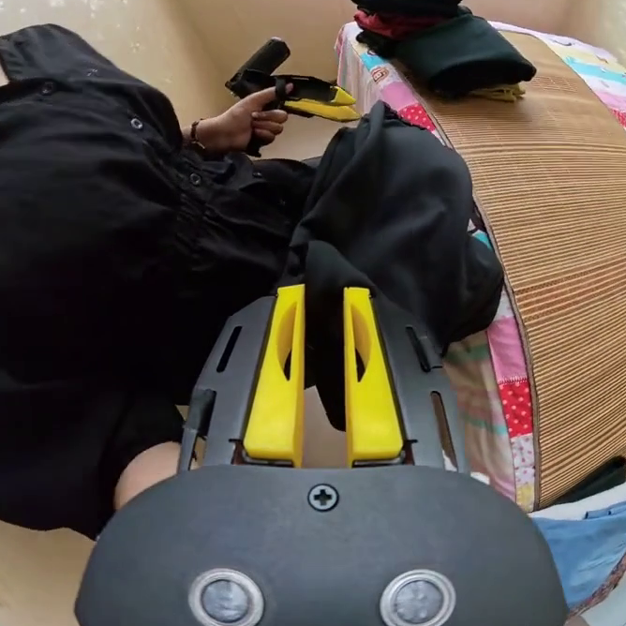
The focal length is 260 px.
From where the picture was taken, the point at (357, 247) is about 13.0 inches away.
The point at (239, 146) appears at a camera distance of 13.3 inches.
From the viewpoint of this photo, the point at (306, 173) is 15.3 inches away.
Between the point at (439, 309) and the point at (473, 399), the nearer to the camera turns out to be the point at (439, 309).
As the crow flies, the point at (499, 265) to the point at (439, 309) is 5.5 inches.
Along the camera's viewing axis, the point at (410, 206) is 12.8 inches out.
